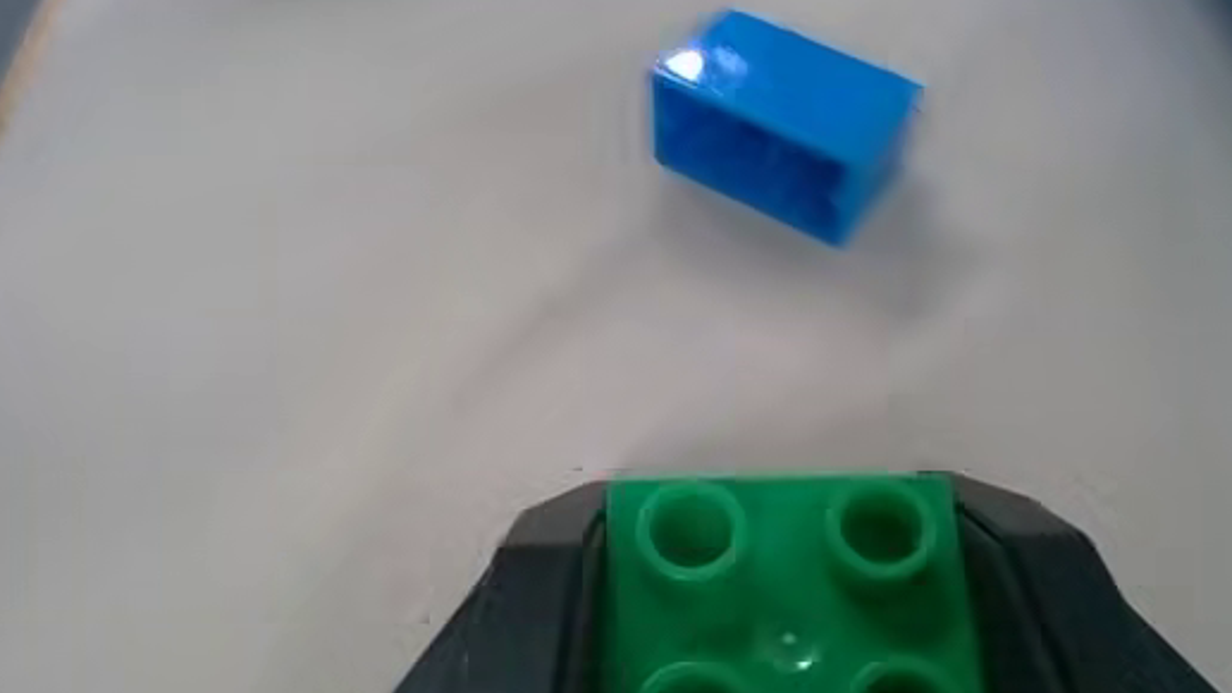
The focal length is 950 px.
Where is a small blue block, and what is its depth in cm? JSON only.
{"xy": [770, 115], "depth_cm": 11.4}
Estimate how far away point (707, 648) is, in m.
0.076
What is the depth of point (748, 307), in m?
0.122
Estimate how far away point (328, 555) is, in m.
0.103
